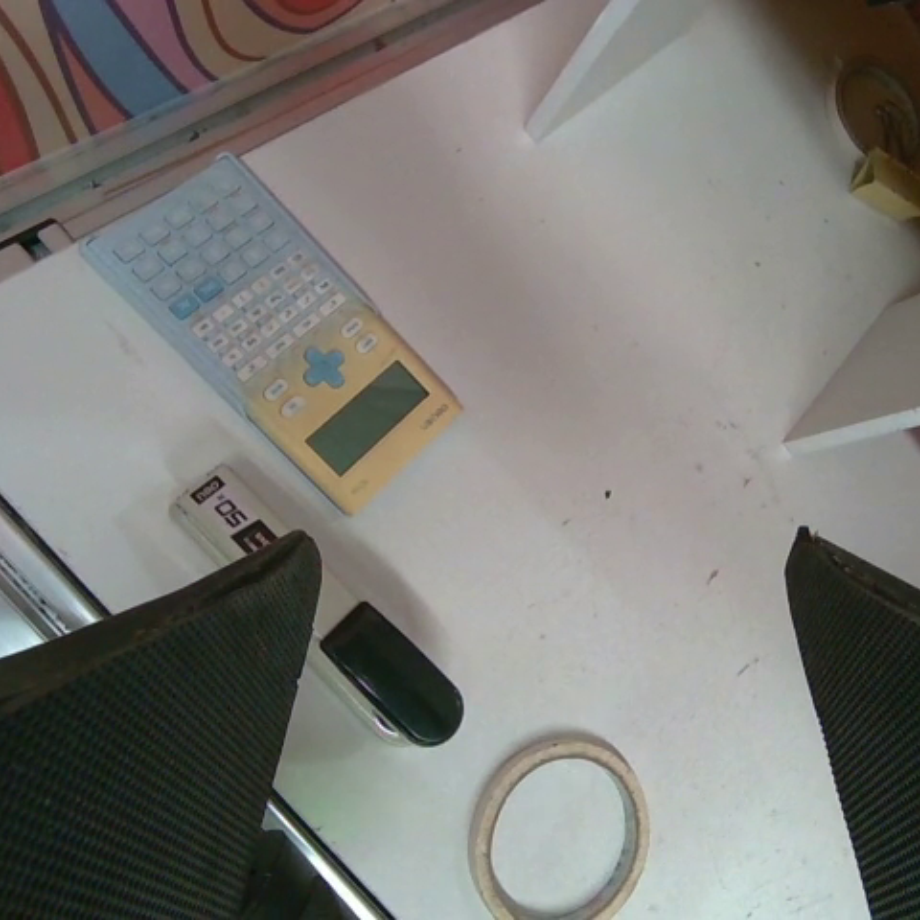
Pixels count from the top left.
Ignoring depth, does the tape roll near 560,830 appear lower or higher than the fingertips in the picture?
Lower.
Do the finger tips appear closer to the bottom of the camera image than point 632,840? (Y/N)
N.
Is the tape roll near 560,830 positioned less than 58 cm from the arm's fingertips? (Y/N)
Y.
